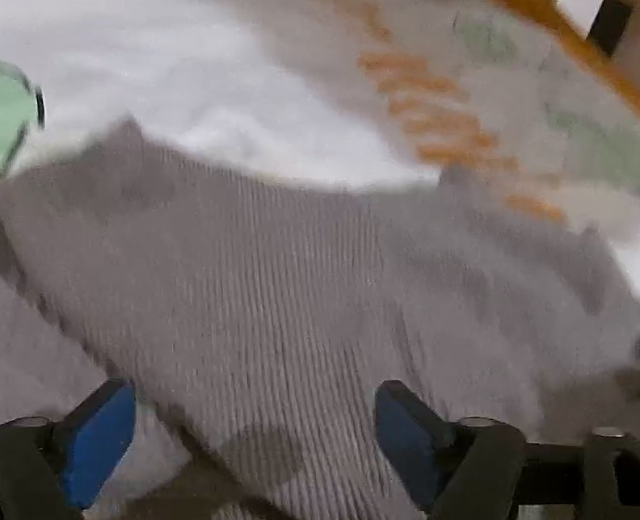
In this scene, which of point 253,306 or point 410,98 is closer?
point 253,306

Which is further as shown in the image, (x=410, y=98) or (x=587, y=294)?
(x=410, y=98)

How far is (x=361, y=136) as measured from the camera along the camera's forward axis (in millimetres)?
412

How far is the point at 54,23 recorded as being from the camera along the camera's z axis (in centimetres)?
41.5

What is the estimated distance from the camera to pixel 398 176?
0.383 metres

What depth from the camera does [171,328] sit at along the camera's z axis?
194 mm

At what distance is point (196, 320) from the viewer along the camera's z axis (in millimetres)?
199

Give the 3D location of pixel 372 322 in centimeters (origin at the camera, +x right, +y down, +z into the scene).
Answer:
(2.0, 2.4, 22.6)

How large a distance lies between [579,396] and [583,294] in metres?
0.063

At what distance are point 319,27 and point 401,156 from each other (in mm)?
212

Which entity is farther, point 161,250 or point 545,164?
point 545,164

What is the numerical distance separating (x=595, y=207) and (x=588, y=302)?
17.9 centimetres

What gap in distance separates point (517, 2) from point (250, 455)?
978 mm

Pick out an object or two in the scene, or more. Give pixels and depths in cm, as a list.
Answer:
- grey knitted sweater (229,299): 20.8 cm

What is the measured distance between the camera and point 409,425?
116 mm

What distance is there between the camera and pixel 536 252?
11.55 inches

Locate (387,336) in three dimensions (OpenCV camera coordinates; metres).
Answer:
(0.026, 0.029, 0.224)

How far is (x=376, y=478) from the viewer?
0.186m
